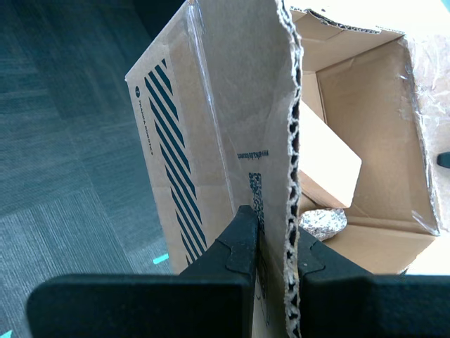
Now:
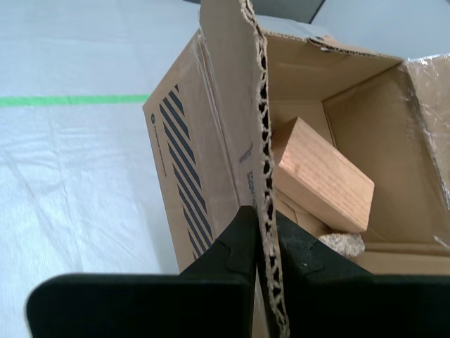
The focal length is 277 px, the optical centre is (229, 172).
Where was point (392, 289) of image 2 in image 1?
on the gripper
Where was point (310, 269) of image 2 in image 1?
on the gripper
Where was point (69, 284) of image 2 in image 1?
on the gripper
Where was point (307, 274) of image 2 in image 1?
on the gripper
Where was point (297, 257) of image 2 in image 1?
on the gripper
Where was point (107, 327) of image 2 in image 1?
on the gripper
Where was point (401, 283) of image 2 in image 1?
on the gripper
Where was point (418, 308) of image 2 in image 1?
on the gripper
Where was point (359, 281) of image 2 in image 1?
on the gripper
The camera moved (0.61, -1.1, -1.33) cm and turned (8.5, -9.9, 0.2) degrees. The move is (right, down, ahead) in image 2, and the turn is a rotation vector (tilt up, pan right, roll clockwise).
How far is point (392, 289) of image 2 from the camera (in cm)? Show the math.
In image 1: it moves with the camera, so can't triangulate
Estimated depth ~ 3.4 cm
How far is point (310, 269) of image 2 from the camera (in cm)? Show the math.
In image 1: it moves with the camera, so can't triangulate
Estimated depth ~ 5.9 cm
